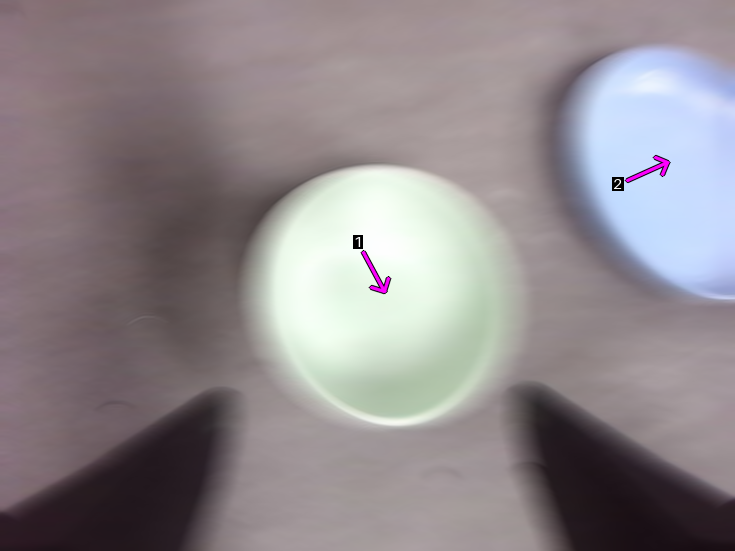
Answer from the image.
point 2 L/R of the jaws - right
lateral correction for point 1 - 0.5 cm to the right
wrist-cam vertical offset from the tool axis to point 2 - 1.2 cm up
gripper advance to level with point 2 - 30.3 cm
